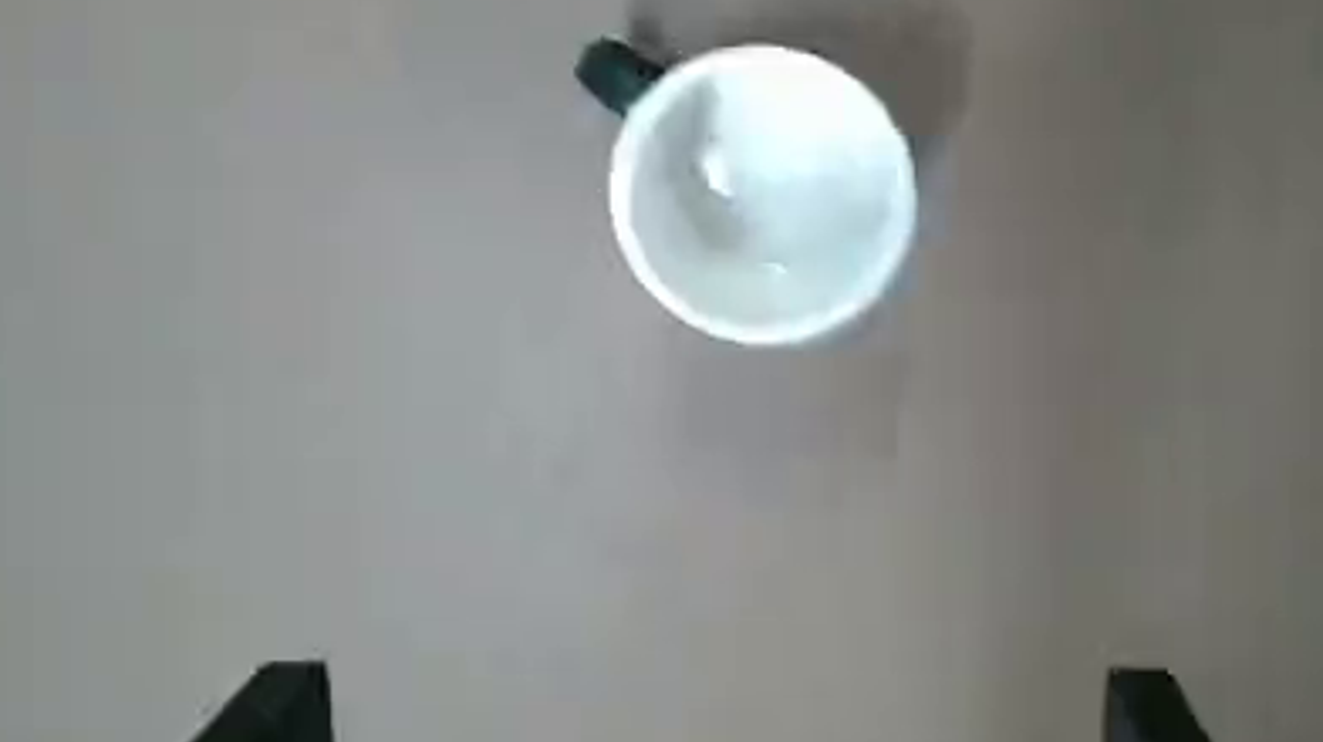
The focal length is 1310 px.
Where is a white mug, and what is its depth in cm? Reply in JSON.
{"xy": [764, 177], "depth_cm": 49.7}
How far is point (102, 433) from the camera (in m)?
0.52
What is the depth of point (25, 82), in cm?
49.9
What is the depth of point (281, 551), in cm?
52.9
